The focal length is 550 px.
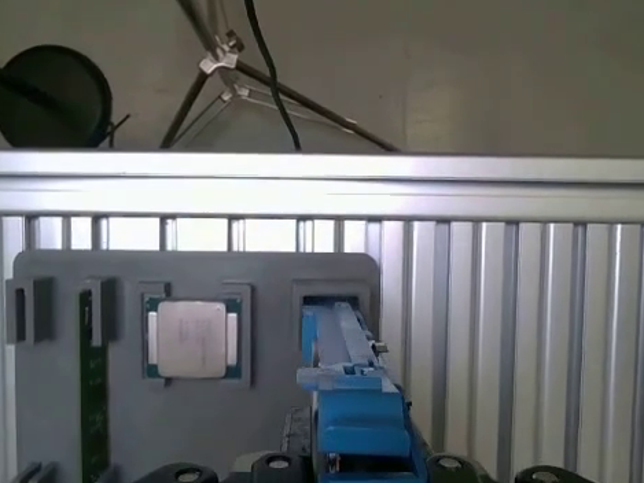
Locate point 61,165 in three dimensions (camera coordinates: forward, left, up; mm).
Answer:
(306, 149, 44)

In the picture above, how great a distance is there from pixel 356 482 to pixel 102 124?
108.8 centimetres

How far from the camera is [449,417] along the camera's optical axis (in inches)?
12.43

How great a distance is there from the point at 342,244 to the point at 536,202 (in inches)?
4.60

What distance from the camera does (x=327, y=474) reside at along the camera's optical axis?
11.2 centimetres

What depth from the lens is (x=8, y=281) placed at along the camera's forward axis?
0.282m

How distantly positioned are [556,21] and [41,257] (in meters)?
1.168

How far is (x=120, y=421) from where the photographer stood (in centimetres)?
29.5

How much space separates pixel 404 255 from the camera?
0.321 m

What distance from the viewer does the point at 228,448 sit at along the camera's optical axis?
0.295 meters

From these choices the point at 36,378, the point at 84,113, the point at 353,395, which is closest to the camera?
the point at 353,395

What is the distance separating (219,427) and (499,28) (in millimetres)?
1098

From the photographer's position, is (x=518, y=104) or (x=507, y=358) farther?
(x=518, y=104)

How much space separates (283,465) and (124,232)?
0.751 ft

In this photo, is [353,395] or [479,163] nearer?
[353,395]

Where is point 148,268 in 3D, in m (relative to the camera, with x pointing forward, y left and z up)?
(0.300, 0.097, -0.015)

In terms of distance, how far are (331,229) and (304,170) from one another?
0.123 feet

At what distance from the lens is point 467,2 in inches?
45.26

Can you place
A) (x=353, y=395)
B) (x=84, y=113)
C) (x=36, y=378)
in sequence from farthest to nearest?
(x=84, y=113), (x=36, y=378), (x=353, y=395)

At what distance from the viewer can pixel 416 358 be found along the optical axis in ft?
1.039

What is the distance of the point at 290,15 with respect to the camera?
1.127m

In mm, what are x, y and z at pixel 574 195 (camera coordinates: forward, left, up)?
(326, -149, 27)

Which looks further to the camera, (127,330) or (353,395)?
(127,330)
